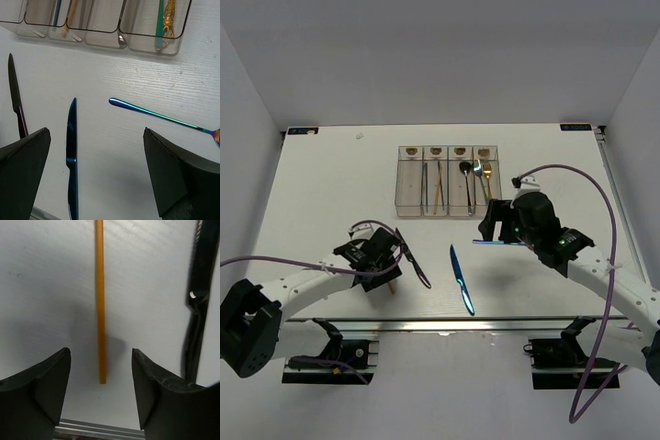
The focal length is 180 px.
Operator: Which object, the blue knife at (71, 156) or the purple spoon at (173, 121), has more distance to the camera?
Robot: the blue knife
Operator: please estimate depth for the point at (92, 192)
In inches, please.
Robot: 11.5 inches
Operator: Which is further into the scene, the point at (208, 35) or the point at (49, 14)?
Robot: the point at (49, 14)
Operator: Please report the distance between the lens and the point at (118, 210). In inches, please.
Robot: 11.0 inches
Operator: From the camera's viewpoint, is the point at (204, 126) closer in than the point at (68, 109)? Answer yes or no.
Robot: yes
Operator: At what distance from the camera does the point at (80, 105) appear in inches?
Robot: 12.1 inches
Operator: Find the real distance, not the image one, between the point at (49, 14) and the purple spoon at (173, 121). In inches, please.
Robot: 11.5 inches
